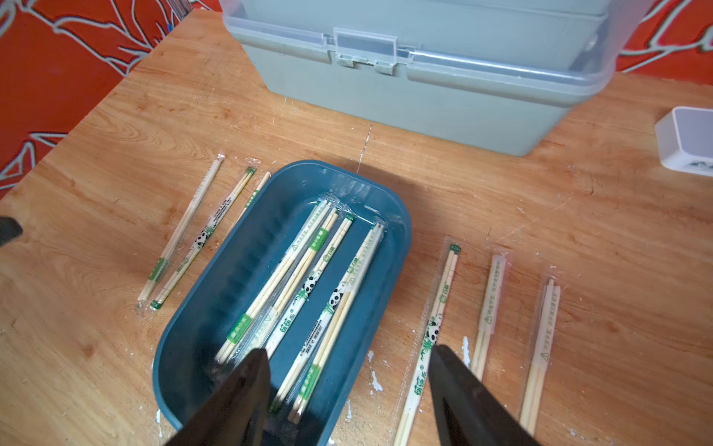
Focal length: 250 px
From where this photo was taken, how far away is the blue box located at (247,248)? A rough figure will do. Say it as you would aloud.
Twenty-eight centimetres.

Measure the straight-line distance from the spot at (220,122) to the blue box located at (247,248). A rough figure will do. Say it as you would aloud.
Twenty-six centimetres.

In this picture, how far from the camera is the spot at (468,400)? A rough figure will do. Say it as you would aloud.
Seven centimetres.

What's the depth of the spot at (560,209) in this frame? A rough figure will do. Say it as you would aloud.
Twenty-eight centimetres.

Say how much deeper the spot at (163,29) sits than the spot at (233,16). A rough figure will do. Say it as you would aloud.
Thirty centimetres.

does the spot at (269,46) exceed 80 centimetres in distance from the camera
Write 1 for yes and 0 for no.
0

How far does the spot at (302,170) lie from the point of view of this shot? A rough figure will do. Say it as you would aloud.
Twenty-eight centimetres.

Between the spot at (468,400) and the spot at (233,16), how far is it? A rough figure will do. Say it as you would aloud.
Forty-three centimetres.

